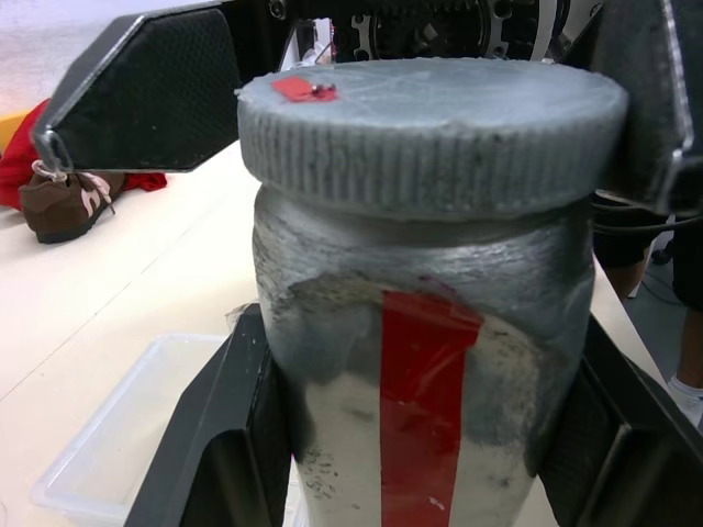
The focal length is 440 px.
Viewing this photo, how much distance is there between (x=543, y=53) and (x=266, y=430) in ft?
0.356

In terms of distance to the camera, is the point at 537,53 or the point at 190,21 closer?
the point at 190,21

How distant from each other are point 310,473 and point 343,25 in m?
0.112

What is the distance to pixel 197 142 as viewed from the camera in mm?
84

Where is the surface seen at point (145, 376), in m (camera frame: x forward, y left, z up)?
(0.260, 0.125, -0.067)

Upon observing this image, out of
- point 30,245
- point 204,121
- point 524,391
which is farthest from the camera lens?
point 30,245

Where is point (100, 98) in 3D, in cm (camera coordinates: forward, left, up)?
(6.3, 3.7, 2.5)

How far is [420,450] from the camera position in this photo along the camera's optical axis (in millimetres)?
63

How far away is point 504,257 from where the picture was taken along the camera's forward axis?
0.054m

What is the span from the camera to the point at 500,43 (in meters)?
0.109

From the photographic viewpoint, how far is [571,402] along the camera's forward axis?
0.065 m

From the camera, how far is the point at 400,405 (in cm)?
6.0

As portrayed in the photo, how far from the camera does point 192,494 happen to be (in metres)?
0.053

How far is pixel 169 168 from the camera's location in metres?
0.080

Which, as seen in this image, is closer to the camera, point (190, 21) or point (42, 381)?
point (190, 21)

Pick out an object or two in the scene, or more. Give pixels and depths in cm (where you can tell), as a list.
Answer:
- shallow clear plastic box [131,434]
- red label [422,362]: 5.7 cm

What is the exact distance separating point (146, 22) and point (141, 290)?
0.386m

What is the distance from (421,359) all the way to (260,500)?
0.113ft
